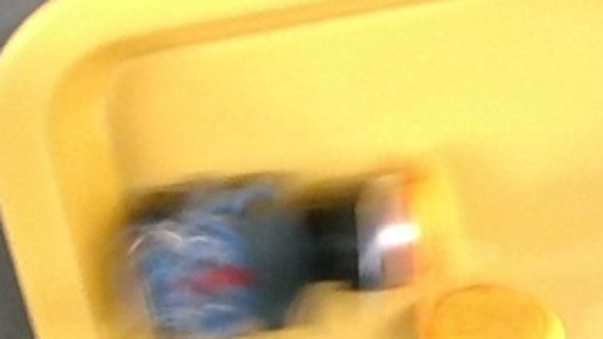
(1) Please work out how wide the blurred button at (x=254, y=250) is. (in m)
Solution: approx. 0.042 m
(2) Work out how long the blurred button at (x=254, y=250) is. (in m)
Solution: approx. 0.077 m
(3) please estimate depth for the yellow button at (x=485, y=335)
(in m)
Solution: approx. 0.234 m
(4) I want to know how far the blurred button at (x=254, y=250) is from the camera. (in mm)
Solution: approx. 222 mm
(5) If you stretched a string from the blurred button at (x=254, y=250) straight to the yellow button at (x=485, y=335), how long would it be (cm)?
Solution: approx. 6.8 cm
